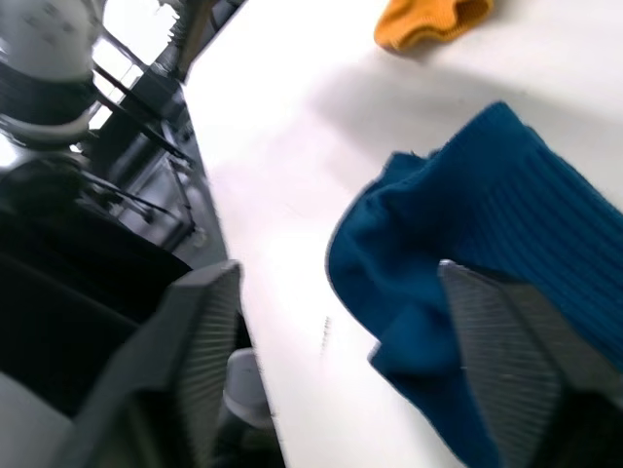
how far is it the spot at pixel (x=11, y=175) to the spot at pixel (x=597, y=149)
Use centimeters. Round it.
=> 35 cm
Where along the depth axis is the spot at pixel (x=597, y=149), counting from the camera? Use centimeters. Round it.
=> 13 cm
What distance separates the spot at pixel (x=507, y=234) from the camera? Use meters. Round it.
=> 0.12 m
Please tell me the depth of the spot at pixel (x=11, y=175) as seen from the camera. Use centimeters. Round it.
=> 27 cm
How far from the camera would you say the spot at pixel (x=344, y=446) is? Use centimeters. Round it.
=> 15 cm
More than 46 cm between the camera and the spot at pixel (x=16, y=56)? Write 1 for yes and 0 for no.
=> 0
